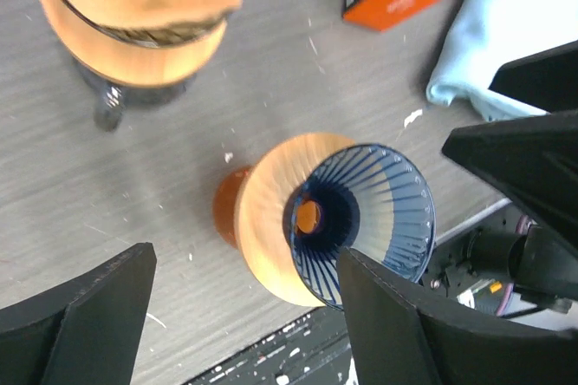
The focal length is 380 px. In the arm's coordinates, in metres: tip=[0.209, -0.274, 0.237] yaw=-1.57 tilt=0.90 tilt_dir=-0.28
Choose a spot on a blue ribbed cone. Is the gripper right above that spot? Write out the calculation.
Blue ribbed cone: pixel (365, 186)
Going straight down, the gripper lands at: (168, 223)
Offset right in the picture: about 0.106 m
Offset up in the picture: about 0.031 m
Picture right, in the arm's axes = (cos(yaw), sin(yaw)) = (cos(-1.57), sin(-1.57)) = (0.001, -1.000)
Picture up, in the arm's axes = (-sin(yaw), cos(yaw)) = (1.000, 0.001)
Move = offset right * picture right + offset up * picture up = 0.106 * (0.001, -1.000) + 0.031 * (1.000, 0.001) = (0.031, -0.106) m
Goal = tip + move = (0.209, -0.274) + (0.031, -0.106) = (0.240, -0.380) m
Distance to move = sqrt(0.031^2 + (-0.106)^2) = 0.110 m
Lined up (within 0.02 m)? 0.110 >= 0.02, so no
